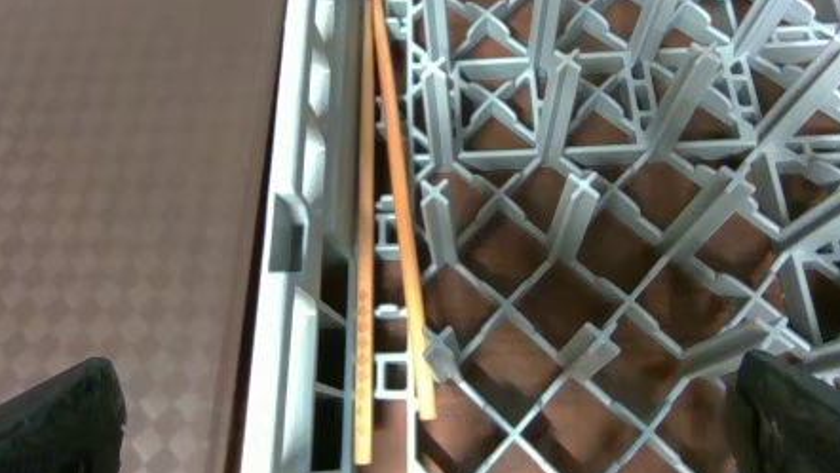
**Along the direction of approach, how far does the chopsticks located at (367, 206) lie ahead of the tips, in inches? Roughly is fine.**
Close to 8 in.

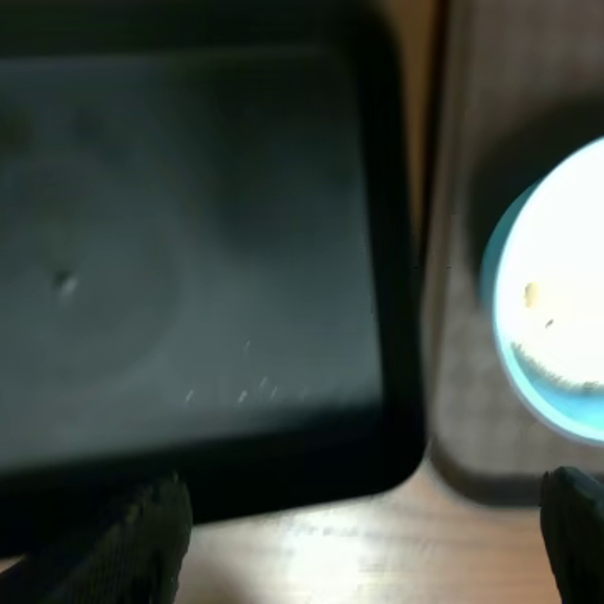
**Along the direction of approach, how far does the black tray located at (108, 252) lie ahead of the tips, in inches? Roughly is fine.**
Close to 5 in.

